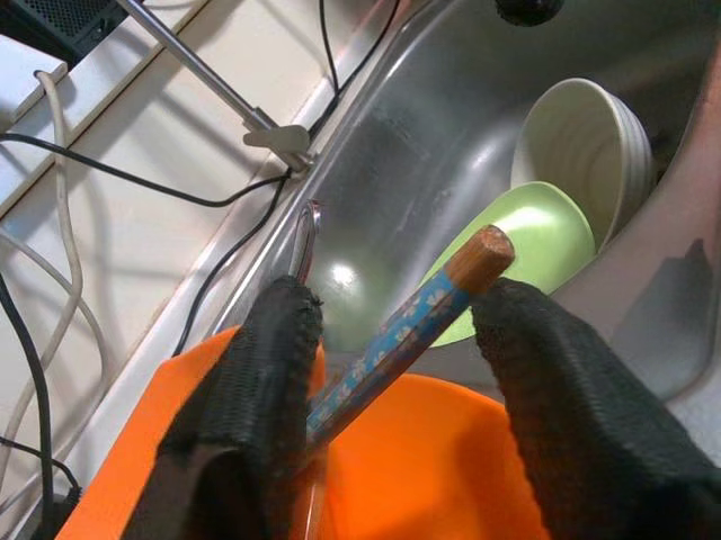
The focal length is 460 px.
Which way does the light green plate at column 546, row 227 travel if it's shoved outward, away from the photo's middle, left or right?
right

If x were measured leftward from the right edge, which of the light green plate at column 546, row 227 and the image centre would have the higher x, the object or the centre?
the centre

